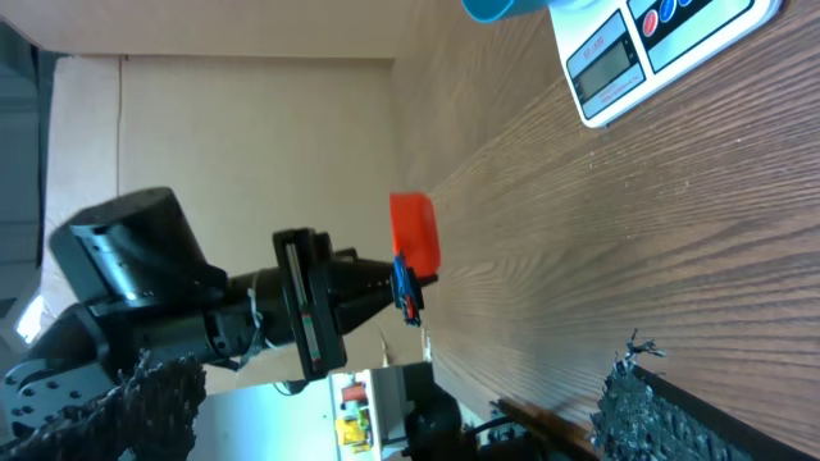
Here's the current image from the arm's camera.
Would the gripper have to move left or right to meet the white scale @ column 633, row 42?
Should be right.
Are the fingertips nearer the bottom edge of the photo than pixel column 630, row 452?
No.
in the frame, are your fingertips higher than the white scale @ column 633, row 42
No.
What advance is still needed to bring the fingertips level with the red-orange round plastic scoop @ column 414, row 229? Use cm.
17.4 cm from the fingertips.
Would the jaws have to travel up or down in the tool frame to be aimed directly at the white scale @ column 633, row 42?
It's up.
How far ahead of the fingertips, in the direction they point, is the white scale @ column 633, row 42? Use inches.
The white scale @ column 633, row 42: 9.4 in.
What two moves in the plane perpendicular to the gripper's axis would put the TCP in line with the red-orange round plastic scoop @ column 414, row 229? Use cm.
Shift 0.4 cm right and 4.2 cm down.
